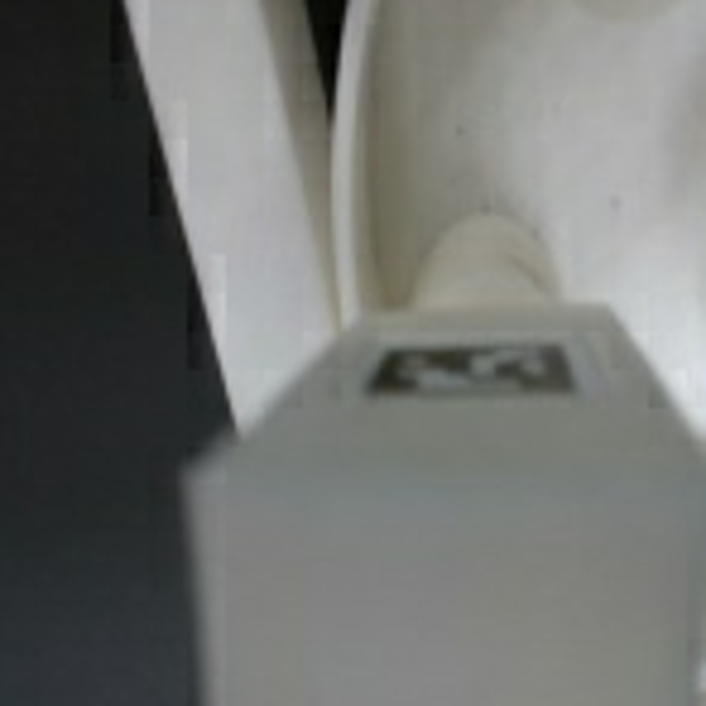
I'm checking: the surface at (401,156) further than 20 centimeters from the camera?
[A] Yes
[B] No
B
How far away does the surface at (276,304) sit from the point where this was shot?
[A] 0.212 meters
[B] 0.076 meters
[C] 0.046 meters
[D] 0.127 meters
D
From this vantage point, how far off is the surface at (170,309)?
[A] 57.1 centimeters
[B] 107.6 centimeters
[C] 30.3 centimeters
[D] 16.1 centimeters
D
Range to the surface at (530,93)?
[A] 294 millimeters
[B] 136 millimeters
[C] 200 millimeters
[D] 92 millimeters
B
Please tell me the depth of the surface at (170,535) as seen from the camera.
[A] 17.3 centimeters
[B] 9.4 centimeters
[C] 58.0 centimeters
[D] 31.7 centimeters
A
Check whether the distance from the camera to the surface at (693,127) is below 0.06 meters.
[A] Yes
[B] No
B
